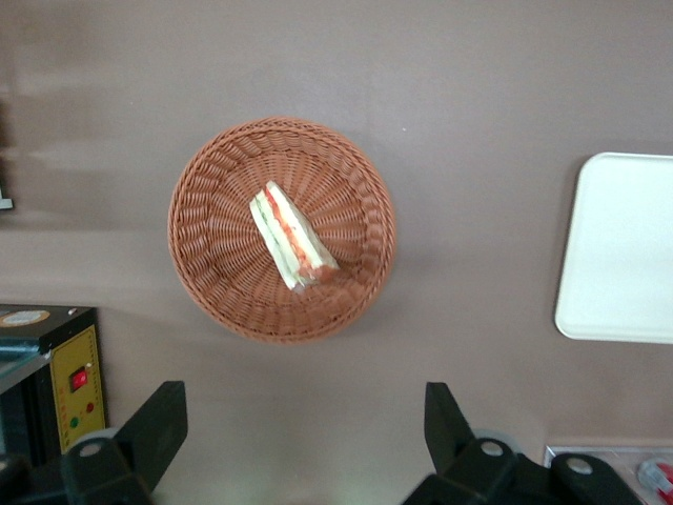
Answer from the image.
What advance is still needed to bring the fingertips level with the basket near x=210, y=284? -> Roughly 397 mm ahead of the tips.
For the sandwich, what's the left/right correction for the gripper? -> My estimate is 41 mm to the left.
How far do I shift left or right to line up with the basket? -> Maybe 163 mm to the left.
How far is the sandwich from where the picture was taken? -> That's 480 mm.
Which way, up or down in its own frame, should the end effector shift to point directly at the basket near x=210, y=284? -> You'd move down.
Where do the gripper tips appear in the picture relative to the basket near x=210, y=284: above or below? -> The gripper tips appear below the basket near x=210, y=284 in the picture.
